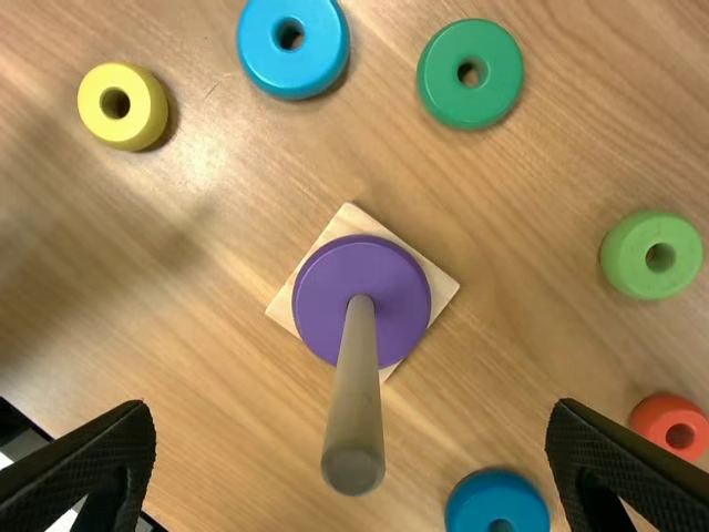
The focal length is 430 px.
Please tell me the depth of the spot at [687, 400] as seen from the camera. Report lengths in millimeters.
267

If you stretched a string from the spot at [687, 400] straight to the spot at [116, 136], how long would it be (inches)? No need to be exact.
15

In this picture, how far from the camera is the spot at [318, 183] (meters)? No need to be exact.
0.26

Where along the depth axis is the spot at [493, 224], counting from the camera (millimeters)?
264

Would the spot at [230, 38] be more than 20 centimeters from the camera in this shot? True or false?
True.

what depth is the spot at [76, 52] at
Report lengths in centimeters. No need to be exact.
26

